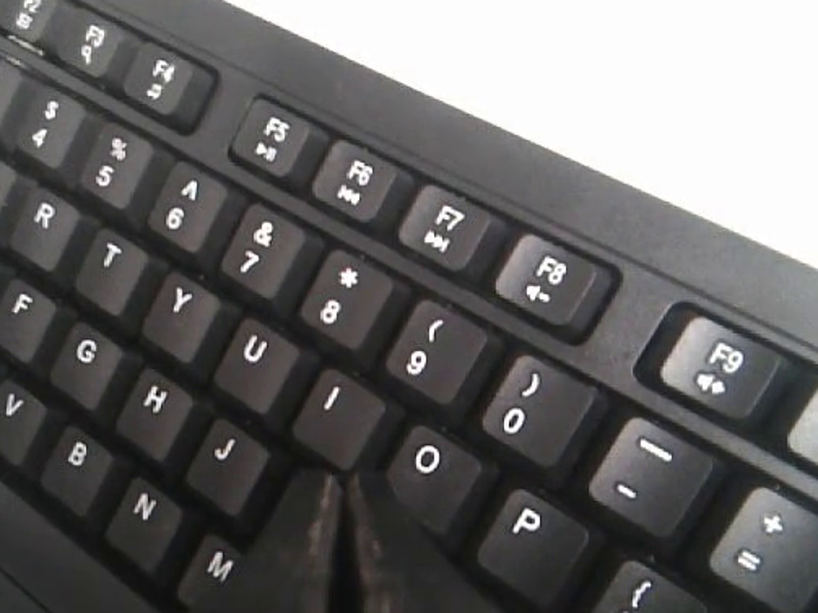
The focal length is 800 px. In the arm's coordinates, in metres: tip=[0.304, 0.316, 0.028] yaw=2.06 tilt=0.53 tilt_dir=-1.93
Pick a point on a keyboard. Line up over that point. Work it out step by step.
Keyboard: pixel (140, 273)
Going straight down, the gripper lands at: (379, 548)
Gap right in the image ≈ -0.051 m
Gap up in the image ≈ 0.050 m
Image right, in the arm's axes = (cos(yaw), sin(yaw)) = (cos(2.06), sin(2.06)) = (-0.470, 0.883)
Image up, in the arm's axes = (-sin(yaw), cos(yaw)) = (-0.883, -0.470)
Move = gap right · image right + gap up · image up = -0.051 · (-0.470, 0.883) + 0.050 · (-0.883, -0.470) = (-0.020, -0.069) m
New position = tip + move = (0.304, 0.316) + (-0.020, -0.069) = (0.284, 0.247) m
Distance to move = √((-0.020)² + (-0.069)²) = 0.072 m
Lined up already (within 0.02 m)? 0.072 ≥ 0.02, so no
